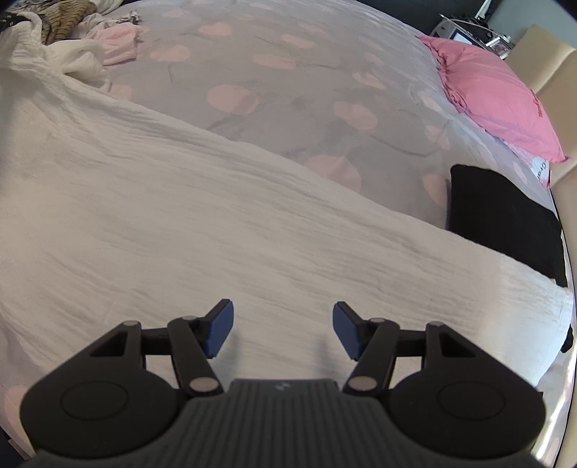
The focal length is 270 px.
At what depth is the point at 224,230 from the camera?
0.228 meters

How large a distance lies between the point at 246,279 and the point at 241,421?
17.3 cm

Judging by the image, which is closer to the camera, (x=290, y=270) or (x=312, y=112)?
(x=290, y=270)

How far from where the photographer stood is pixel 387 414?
1.81 inches

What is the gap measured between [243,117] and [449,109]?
0.509 metres

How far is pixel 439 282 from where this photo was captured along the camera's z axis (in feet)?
0.723

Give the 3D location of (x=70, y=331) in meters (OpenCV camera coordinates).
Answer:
(-0.170, 0.070, 0.155)

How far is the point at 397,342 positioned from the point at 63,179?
1.040 ft

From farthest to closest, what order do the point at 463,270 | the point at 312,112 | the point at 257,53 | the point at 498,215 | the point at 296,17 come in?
the point at 296,17
the point at 257,53
the point at 312,112
the point at 498,215
the point at 463,270

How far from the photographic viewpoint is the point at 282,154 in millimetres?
299

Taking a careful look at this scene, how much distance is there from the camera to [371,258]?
0.231 m

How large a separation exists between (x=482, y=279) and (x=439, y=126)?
0.368 meters

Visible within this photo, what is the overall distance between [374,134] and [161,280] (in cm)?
34.1

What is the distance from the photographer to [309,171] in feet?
0.918

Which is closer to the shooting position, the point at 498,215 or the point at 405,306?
the point at 405,306

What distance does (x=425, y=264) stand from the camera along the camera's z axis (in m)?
0.226

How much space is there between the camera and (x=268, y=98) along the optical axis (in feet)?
1.116

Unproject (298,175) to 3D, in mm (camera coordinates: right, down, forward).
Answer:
(14, -68, 267)

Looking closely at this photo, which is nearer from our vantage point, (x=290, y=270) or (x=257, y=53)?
(x=290, y=270)

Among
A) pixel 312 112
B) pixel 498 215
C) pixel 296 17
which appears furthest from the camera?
pixel 296 17

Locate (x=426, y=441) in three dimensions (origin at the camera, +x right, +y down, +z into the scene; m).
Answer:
(0.027, 0.038, 0.036)

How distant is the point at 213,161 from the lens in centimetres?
25.7

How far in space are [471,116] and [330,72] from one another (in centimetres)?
42.4
